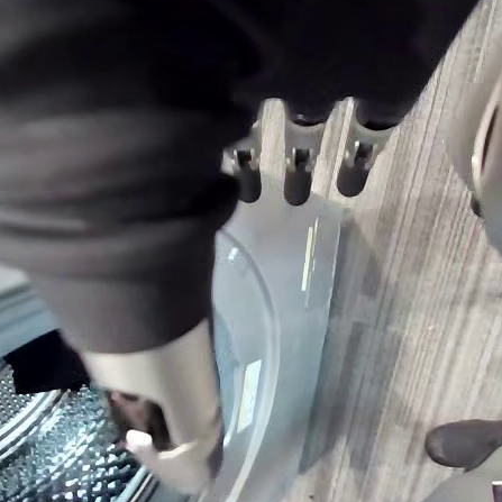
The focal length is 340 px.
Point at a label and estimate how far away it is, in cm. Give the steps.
Pixel: (252, 376)
Endpoints: (244, 429), (254, 362)
Size in the image = sqrt((254 - 244)**2 + (429 - 362)**2) = 68 px
True size ~ 8.8 cm
Depth = focal length * true size / size in the image = 340 * 8.8 / 68 = 44.0 cm
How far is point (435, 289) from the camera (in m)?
0.545
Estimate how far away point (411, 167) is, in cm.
55.8
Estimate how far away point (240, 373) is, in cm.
39.3
